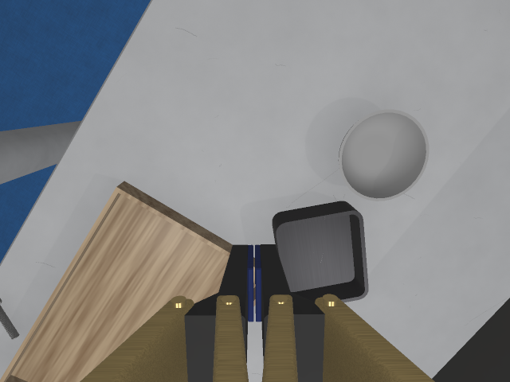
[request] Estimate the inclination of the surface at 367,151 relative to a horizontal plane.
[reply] 0 deg
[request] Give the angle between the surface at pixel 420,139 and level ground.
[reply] 68 deg
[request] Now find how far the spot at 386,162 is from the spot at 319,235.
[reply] 10.5 cm
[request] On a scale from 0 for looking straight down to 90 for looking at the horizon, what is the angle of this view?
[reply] 16 deg
